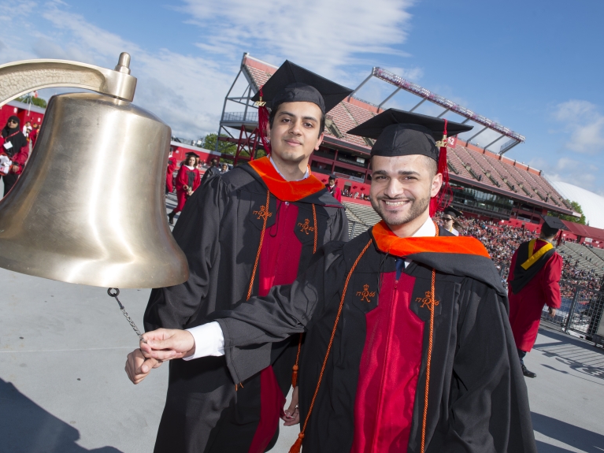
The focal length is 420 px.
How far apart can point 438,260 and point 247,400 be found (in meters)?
1.01

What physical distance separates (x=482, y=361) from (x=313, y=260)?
72 centimetres

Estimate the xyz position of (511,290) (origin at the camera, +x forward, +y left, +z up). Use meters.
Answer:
(5.69, -2.81, -0.86)

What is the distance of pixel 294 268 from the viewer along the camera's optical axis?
76.1 inches

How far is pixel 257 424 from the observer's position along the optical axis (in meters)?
1.84

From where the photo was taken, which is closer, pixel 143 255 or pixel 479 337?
pixel 143 255

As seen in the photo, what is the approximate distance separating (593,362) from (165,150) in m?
7.33

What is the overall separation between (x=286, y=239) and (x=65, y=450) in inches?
64.3

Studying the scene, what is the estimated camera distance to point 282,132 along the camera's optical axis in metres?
2.04

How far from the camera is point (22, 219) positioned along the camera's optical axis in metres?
0.79

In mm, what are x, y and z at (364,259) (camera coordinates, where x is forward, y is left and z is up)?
(1653, -247, -130)

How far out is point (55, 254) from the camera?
0.74 meters

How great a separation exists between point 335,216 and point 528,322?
167 inches

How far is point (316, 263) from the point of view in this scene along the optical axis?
1.69 m

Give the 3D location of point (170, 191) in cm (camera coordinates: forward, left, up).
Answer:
(982, 309, 83)

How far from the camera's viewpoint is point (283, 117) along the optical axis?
207 centimetres

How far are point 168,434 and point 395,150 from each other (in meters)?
1.48

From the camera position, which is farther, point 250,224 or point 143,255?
point 250,224

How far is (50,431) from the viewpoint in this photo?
227cm

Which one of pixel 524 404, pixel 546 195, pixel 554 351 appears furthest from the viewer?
pixel 546 195

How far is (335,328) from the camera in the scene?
5.28 feet

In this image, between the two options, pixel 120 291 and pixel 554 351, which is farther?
pixel 554 351

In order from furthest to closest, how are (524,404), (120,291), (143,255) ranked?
(120,291), (524,404), (143,255)
